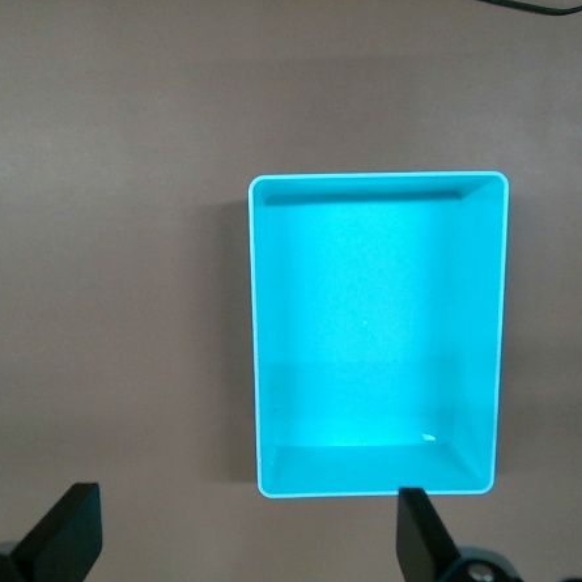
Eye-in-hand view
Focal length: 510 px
how far is the teal bin at (378, 267) away from the gripper tips
I need it in centimeters. Round it. Answer: 43 cm.
